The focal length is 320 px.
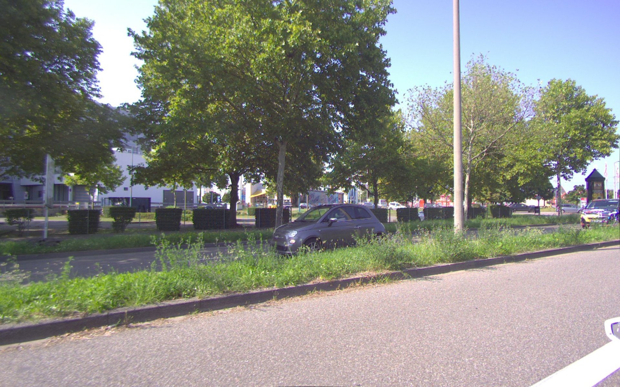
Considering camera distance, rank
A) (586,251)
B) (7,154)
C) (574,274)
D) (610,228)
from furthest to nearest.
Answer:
(7,154)
(610,228)
(586,251)
(574,274)

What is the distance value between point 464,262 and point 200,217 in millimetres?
17539

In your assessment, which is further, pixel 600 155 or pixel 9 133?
pixel 600 155

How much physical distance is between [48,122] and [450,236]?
2223 centimetres

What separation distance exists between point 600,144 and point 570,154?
6.45m

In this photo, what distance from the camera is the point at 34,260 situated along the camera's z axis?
8.52 metres

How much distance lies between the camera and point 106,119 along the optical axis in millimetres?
19130

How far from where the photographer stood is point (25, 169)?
16.1 meters

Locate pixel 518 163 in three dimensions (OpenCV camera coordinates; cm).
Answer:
(1916, -292, 2955)

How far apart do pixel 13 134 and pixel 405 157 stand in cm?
3142

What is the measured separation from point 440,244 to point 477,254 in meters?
1.25

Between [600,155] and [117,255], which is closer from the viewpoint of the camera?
[117,255]

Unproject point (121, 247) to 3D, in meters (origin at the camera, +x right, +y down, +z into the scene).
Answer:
(-6.29, 1.63, 10.50)

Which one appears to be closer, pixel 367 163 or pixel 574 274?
pixel 574 274

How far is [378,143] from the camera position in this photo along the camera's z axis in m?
28.4

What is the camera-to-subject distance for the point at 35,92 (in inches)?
407

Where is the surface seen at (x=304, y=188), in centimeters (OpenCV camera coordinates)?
(-65, -59, 2770)

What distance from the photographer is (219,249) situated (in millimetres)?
10645

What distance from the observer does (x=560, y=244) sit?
30.3 ft

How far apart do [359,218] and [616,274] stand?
561 cm

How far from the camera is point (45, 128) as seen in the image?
18180 millimetres

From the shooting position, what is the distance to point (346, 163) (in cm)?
3105

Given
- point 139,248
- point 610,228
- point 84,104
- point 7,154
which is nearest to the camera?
point 139,248
